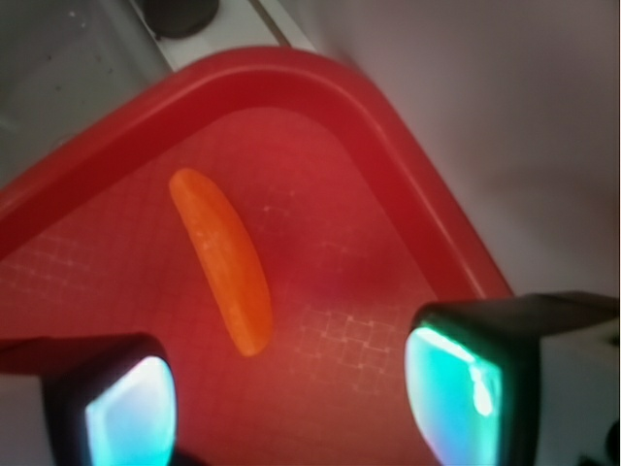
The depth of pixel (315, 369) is 0.126 m.
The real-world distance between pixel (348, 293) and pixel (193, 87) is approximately 0.104 m.
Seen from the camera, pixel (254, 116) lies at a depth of 0.138 m.
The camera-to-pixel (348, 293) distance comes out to 0.130 m.
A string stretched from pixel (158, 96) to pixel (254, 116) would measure 0.040 m.
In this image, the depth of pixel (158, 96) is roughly 0.125 m.
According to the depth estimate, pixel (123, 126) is 0.123 m from the camera.
